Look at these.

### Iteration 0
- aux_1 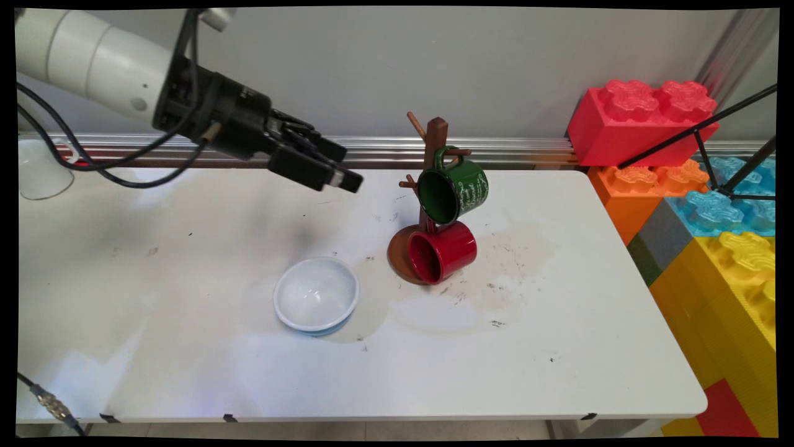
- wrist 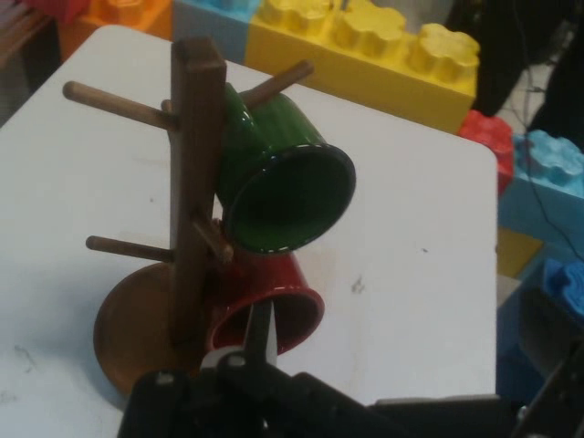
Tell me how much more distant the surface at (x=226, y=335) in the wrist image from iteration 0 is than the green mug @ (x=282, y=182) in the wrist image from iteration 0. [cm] 6.9

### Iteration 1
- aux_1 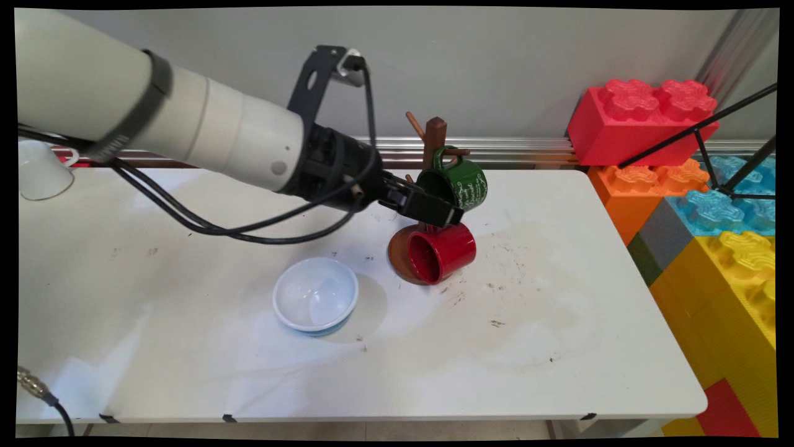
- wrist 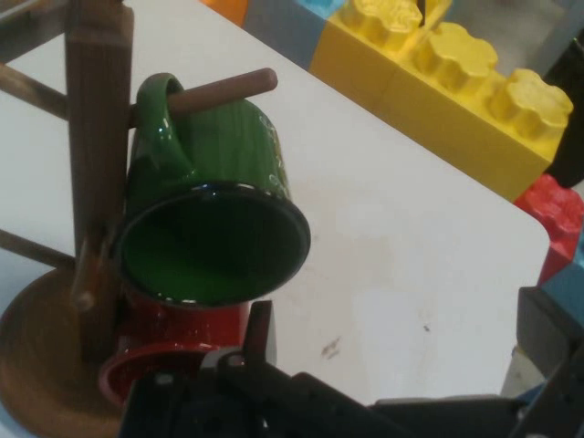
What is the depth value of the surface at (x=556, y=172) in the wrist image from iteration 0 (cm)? 114.6
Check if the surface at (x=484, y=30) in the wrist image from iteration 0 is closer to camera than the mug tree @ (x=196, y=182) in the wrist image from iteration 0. No
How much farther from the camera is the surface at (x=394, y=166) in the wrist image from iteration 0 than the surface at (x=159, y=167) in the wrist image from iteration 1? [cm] 50.1
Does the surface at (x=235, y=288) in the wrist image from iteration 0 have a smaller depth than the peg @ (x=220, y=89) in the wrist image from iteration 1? No
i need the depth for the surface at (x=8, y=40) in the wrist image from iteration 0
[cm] 84.2
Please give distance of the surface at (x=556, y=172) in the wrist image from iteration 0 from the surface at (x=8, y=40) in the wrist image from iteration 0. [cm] 103.3
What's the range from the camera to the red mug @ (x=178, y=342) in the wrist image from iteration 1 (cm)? 31.9
